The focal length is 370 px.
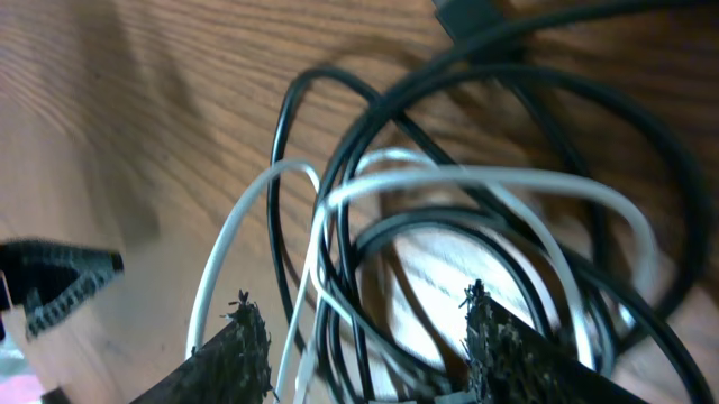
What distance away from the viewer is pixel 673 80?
92 mm

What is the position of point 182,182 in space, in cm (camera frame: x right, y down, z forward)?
(-11.0, -1.1, 23.1)

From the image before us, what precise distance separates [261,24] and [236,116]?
47 mm

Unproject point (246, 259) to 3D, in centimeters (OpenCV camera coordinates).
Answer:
(-6.2, 3.4, 20.6)

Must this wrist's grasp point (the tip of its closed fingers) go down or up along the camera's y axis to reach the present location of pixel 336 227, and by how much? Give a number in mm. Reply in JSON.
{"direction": "up", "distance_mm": 23}

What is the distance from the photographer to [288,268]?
0.19m

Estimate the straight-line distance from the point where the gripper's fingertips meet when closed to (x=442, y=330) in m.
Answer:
0.06

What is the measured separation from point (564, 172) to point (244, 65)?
0.15 m

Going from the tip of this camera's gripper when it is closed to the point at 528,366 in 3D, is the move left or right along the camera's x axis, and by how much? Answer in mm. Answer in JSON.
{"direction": "right", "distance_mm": 32}

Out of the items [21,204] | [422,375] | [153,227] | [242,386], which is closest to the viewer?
[242,386]

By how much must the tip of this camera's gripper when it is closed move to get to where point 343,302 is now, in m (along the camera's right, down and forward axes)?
(-0.005, 0.010, 0.064)

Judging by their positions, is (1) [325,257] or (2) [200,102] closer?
(1) [325,257]

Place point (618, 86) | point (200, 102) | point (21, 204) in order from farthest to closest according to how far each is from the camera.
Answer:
point (21, 204)
point (200, 102)
point (618, 86)

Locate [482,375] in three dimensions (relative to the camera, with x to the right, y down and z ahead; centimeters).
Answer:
(2.9, 4.0, 8.2)

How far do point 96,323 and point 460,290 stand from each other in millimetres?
397

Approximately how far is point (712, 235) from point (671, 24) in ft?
0.18

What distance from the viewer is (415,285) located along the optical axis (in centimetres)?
14.6

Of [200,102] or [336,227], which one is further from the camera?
[200,102]

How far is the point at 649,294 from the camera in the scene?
10.2 cm

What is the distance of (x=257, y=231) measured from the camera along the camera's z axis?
196mm

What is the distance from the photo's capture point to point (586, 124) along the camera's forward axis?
4.08 inches

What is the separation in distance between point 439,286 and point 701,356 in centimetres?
7.5

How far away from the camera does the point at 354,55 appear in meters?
0.14

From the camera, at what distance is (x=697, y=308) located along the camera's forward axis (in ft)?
0.32

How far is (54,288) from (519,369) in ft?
0.97

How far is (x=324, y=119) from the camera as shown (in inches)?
6.20

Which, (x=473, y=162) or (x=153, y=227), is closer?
(x=473, y=162)
